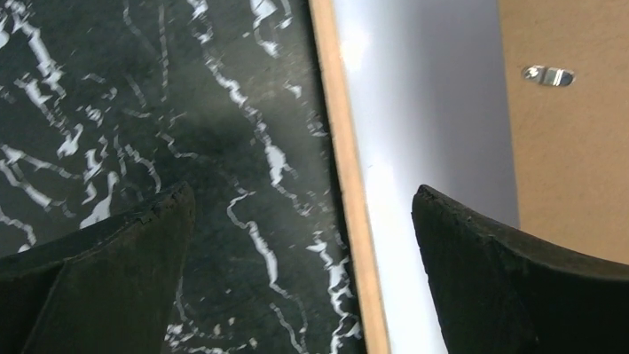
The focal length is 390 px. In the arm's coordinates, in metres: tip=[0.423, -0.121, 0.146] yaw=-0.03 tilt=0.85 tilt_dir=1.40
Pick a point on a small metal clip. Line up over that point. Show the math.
Small metal clip: pixel (551, 76)
Spot straight below the gripper: (275, 162)
Error right in the picture ≈ 0.127 m
Error up in the picture ≈ 0.050 m
Picture right, in the arm's axes = (cos(yaw), sin(yaw)) = (cos(-0.03), sin(-0.03)) = (1.000, -0.030)
Picture up, in the arm's axes = (-sin(yaw), cos(yaw)) = (0.030, 1.000)
Move = error right * picture right + error up * picture up = 0.127 * (1.000, -0.030) + 0.050 * (0.030, 1.000) = (0.129, 0.046) m
New position = tip + move = (0.423, -0.121) + (0.129, 0.046) = (0.552, -0.075) m
Length of the move = sqrt(0.129^2 + 0.046^2) = 0.137 m
Lined up before the move (within 0.02 m)? 0.137 >= 0.02, so no
